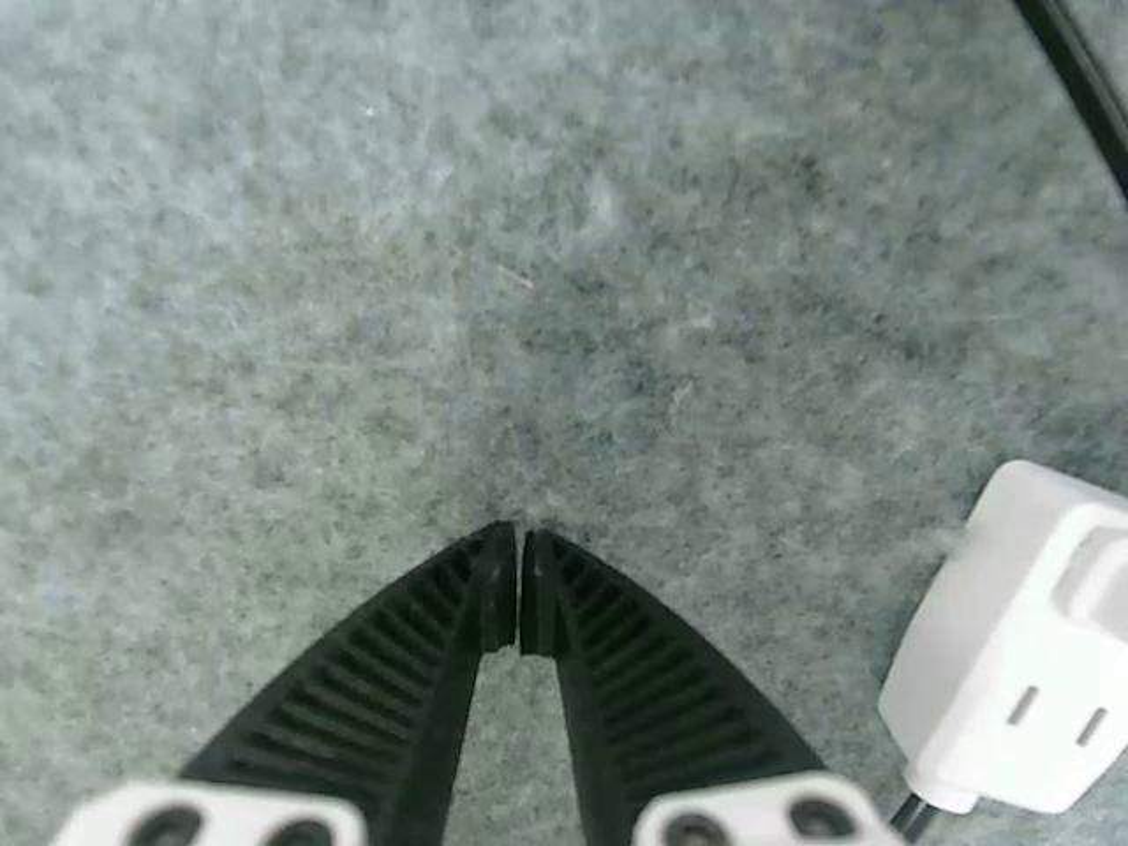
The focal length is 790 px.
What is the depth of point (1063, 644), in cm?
11.4
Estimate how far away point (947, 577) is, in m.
0.13
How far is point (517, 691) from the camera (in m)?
0.14
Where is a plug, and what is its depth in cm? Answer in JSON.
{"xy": [1005, 697], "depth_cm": 11.7}
